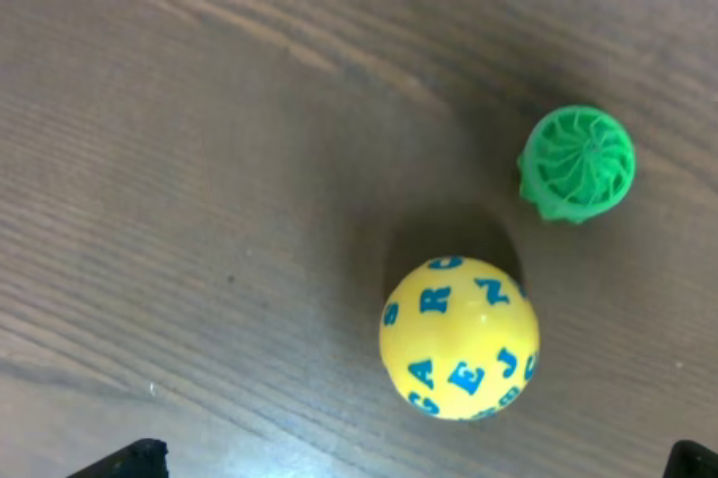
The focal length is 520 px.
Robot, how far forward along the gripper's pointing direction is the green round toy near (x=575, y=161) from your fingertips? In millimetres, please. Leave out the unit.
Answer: 164
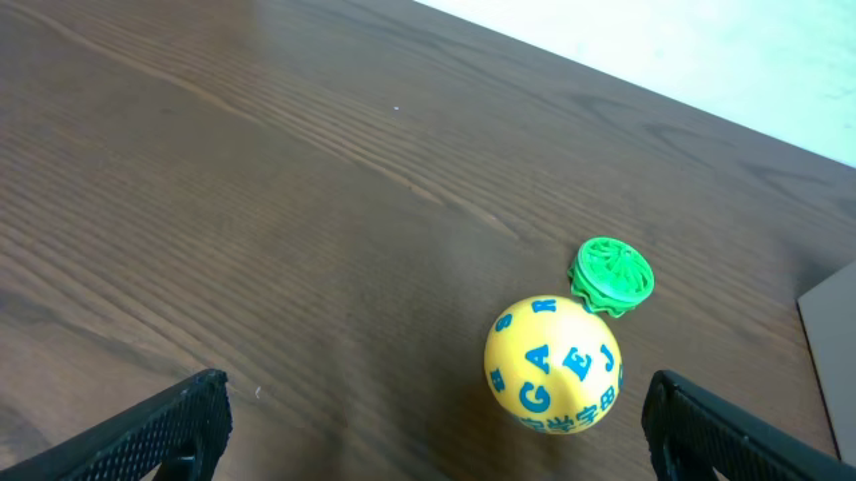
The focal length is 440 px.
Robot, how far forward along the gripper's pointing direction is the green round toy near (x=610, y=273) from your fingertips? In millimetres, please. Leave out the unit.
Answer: 171
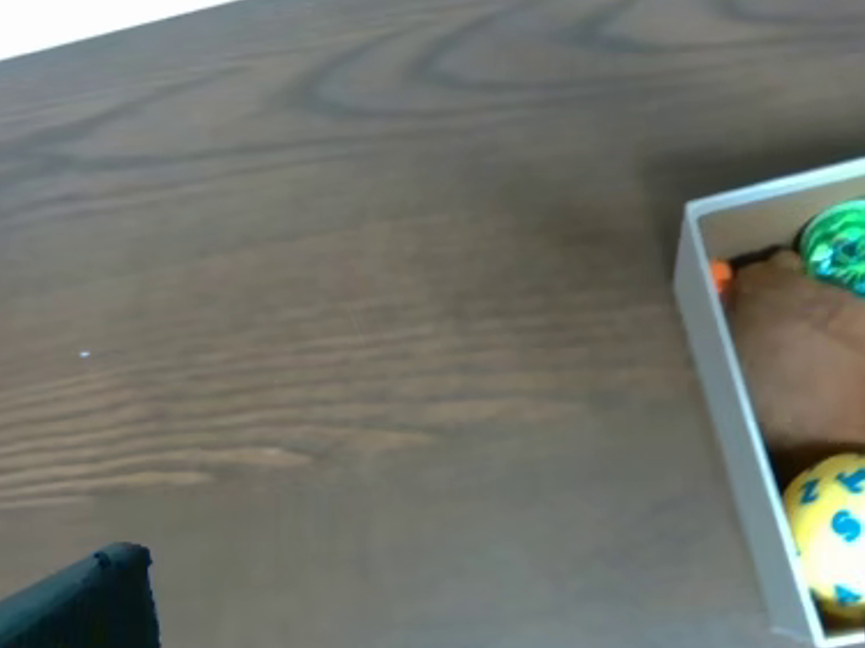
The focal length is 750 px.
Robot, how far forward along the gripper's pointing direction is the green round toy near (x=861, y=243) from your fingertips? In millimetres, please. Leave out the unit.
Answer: 258
